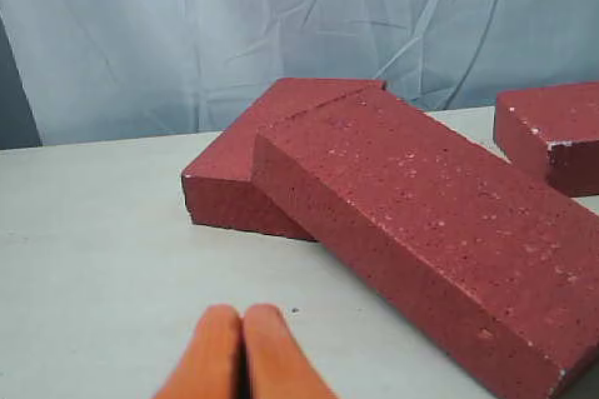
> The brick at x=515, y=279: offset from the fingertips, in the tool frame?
15.0 cm right, 9.1 cm down, 19.6 cm forward.
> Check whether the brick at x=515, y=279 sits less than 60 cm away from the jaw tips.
Yes.
